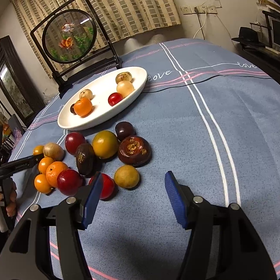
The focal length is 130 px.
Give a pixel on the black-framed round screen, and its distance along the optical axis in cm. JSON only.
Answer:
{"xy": [70, 36], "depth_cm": 41.5}

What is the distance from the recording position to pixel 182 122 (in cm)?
18.5

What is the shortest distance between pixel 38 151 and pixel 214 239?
1.145ft

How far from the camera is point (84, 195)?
0.258 ft

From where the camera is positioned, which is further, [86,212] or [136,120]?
[136,120]

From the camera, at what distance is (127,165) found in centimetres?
14.7

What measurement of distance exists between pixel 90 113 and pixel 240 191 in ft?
1.04

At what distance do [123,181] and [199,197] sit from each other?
83 mm

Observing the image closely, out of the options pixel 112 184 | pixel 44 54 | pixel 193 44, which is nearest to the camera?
pixel 112 184

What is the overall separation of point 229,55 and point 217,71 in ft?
0.56

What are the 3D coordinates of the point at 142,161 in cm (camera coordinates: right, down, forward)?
(0.3, 2.6, 15.7)

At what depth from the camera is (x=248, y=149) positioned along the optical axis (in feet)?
0.38

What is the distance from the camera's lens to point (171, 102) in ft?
0.73

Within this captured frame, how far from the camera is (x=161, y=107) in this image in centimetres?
22.2

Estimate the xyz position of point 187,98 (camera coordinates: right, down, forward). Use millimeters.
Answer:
(85, -73, 215)

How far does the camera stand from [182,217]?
0.223 feet

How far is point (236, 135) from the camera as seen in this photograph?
134 mm

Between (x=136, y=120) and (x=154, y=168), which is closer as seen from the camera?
(x=154, y=168)
